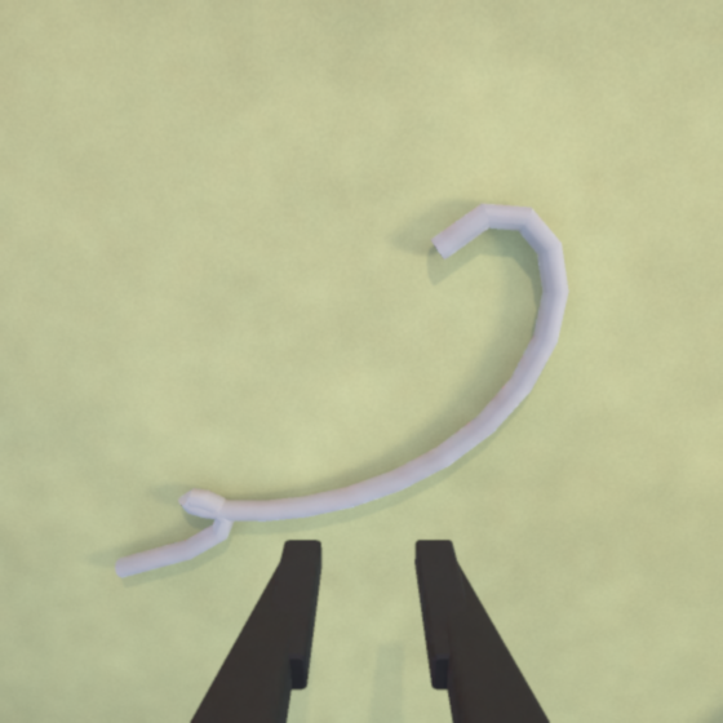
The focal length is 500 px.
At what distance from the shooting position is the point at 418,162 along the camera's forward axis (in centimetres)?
12.6

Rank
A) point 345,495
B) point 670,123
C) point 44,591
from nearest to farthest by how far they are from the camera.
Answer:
point 670,123, point 345,495, point 44,591

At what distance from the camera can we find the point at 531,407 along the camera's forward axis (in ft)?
0.471

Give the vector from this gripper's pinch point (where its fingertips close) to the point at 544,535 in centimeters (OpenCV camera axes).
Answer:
(5.5, 1.2, 4.6)

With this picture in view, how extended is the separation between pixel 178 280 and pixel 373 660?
0.142 metres

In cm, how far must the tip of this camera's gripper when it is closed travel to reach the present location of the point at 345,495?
4.1

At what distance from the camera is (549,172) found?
12.5 cm

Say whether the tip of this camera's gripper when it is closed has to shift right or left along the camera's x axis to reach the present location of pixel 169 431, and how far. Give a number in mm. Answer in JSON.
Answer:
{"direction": "left", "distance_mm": 60}

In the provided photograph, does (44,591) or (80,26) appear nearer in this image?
(80,26)

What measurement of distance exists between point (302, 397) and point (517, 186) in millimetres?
81

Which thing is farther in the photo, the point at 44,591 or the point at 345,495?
the point at 44,591

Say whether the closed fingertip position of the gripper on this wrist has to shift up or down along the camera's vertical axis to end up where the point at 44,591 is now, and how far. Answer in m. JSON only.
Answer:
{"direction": "down", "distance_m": 0.039}

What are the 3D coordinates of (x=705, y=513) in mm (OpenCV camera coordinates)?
(102, 45, 150)

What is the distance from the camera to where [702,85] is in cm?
11.7

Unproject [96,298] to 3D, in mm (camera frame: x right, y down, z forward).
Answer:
(-75, -18, 142)

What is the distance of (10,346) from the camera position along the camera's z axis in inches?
5.83

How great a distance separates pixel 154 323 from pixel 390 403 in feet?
0.233

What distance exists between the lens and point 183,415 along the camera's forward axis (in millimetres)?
151

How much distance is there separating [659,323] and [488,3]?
0.089 metres

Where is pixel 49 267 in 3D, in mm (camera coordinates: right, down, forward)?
(-87, -26, 140)

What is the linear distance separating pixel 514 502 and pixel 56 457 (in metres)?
0.143

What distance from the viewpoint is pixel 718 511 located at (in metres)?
0.149

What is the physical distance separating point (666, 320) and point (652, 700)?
0.437 feet

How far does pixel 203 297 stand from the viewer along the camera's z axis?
140 millimetres

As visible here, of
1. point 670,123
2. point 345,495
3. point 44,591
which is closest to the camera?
point 670,123

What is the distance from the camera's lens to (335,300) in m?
0.138
